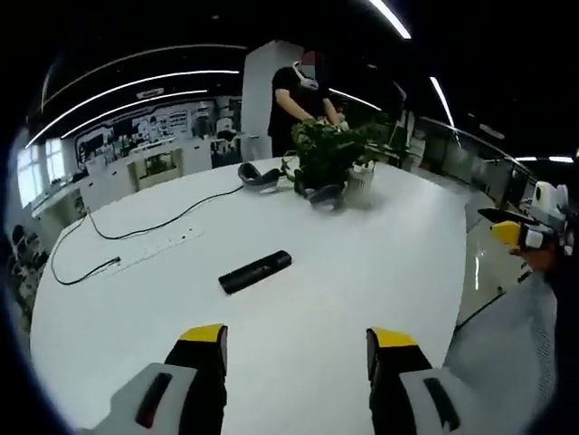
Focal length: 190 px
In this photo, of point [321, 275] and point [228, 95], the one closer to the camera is point [321, 275].
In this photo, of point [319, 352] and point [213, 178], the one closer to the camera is point [319, 352].
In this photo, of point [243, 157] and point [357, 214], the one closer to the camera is point [357, 214].
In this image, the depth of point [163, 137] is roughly 273.4 centimetres.
